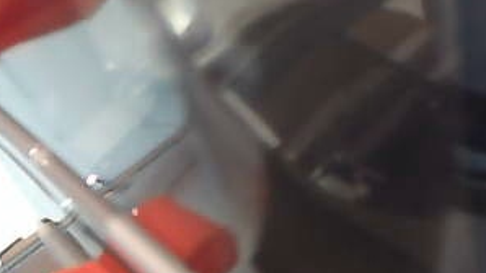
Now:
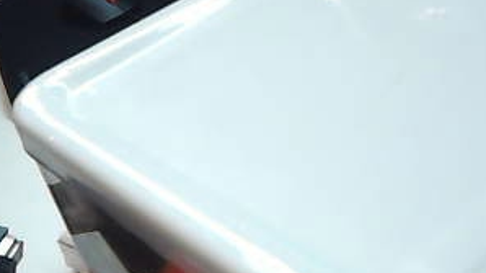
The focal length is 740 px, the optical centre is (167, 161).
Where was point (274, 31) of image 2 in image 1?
out of view
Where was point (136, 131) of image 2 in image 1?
out of view
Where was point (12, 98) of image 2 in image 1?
out of view
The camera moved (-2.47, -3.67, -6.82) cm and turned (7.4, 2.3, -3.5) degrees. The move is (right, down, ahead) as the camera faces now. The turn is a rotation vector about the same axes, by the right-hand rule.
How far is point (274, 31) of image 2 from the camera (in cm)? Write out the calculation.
Match in image 1: out of view, so can't triangulate
Depth ≈ 18.1 cm
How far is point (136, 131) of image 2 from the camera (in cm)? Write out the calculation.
Match in image 1: out of view, so can't triangulate
Depth ≈ 15.8 cm
